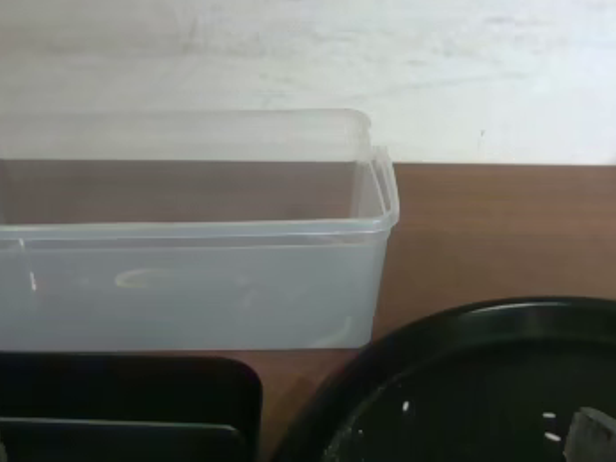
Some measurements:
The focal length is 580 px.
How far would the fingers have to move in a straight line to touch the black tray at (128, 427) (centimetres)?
roughly 23.8 centimetres
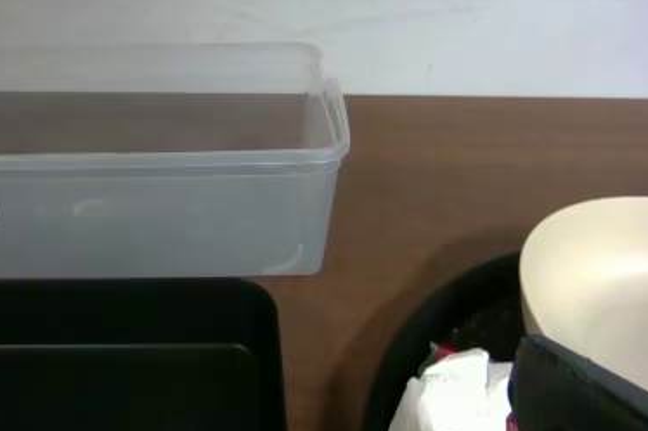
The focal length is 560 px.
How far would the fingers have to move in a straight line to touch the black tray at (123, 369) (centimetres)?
roughly 22.3 centimetres
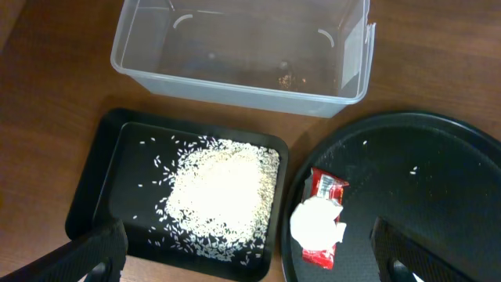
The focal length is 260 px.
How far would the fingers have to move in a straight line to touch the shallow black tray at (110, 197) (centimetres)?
roughly 34.9 centimetres
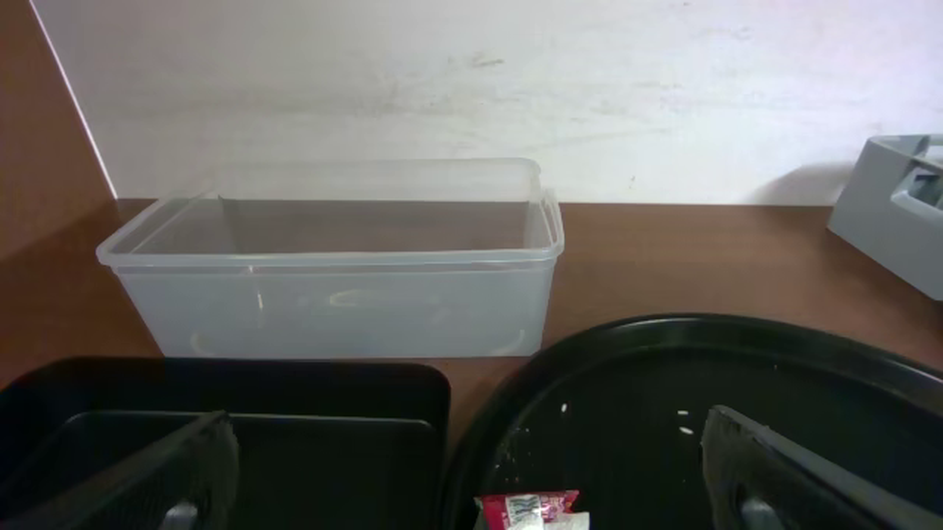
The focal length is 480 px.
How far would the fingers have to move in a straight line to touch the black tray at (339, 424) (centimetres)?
roughly 23.6 centimetres
